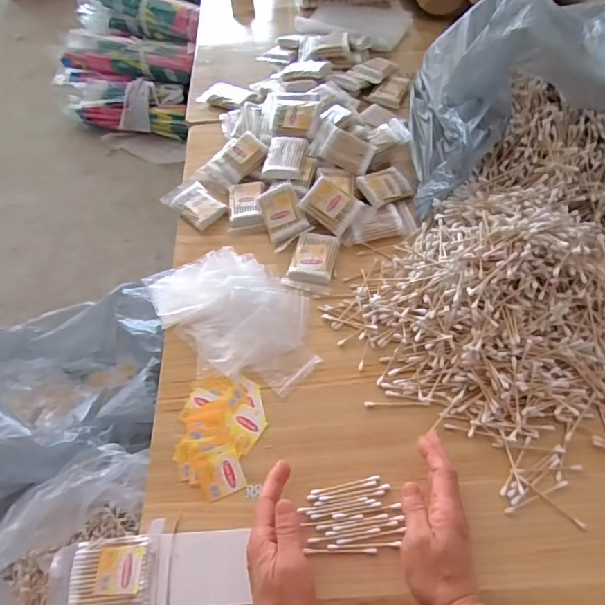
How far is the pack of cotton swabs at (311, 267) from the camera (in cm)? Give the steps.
Edges: (317, 233), (305, 290)
True size ≈ 7.4 cm
Apparent size = √((317 − 305)² + (290 − 233)²) = 58 px
Focal length ≈ 480 px
Distance = focal length × true size ÷ apparent size = 480 × 7.4 ÷ 58 = 61.2 cm
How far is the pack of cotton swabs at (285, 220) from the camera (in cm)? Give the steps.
Edges: (272, 185), (294, 238)
True size ≈ 7.6 cm
Apparent size = √((294 − 272)² + (238 − 185)²) = 57 px
Distance = focal length × true size ÷ apparent size = 480 × 7.6 ÷ 57 = 64.0 cm
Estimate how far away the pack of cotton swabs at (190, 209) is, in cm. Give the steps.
Edges: (175, 187), (215, 221)
True size ≈ 7.4 cm
Apparent size = √((215 − 175)² + (221 − 187)²) = 52 px
Distance = focal length × true size ÷ apparent size = 480 × 7.4 ÷ 52 = 68.3 cm
